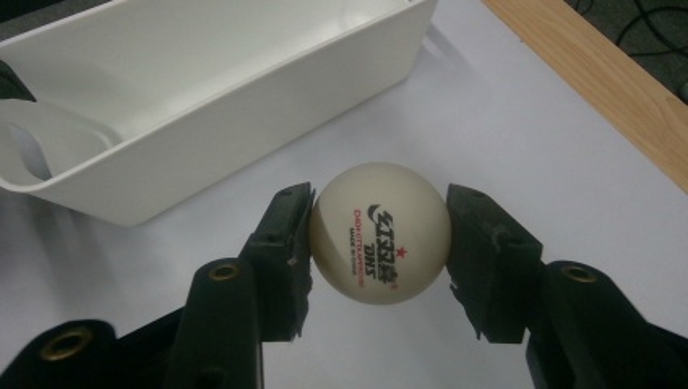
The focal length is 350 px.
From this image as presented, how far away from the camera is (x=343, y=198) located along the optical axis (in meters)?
0.091

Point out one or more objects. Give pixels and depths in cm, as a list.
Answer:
- white table tennis ball (378, 234): 8.7 cm

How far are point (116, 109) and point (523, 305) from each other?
0.302 meters

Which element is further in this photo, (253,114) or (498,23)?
(498,23)

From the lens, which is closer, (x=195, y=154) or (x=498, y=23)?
(x=195, y=154)

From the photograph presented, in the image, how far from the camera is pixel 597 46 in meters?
0.351

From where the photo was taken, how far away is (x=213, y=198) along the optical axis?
0.266m

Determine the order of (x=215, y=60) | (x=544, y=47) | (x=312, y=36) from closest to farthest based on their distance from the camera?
(x=215, y=60), (x=312, y=36), (x=544, y=47)

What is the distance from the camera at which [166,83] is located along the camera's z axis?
276 millimetres

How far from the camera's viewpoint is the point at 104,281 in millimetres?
243

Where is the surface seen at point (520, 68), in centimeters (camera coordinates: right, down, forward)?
(15.9, -11.3, 31.6)

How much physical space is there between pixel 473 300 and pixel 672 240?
28.2cm

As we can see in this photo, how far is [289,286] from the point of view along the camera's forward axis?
0.077m

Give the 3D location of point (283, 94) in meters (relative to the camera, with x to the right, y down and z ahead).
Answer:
(-0.037, -0.062, 0.219)

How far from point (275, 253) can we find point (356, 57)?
0.186 metres

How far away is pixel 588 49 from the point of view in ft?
1.145

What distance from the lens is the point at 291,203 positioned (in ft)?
0.308

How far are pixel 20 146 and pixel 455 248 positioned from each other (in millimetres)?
297
